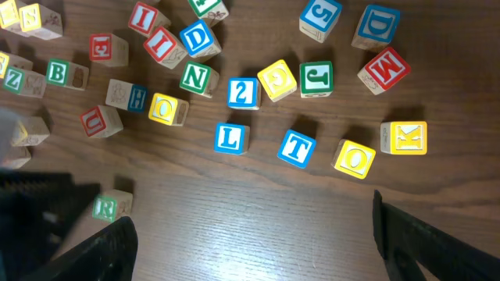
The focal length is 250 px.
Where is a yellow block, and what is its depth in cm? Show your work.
Location: (356, 155)
Edge pixels: (348, 173), (360, 144)
Span in the image = sqrt((360 - 348)**2 + (173 - 144)**2) = 31 px
Physical span ~ 2.9 cm
Depth = focal length * physical span / span in the image = 250 * 2.9 / 31 = 23.4 cm
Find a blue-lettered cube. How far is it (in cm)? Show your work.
Location: (299, 144)
Edge pixels: (282, 143), (311, 155)
Span in the image = sqrt((311 - 282)**2 + (155 - 143)**2) = 31 px
Physical span ~ 3.0 cm
Depth = focal length * physical span / span in the image = 250 * 3.0 / 31 = 24.2 cm
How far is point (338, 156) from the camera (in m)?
0.242
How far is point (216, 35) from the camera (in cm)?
29.4
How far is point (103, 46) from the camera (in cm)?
29.0
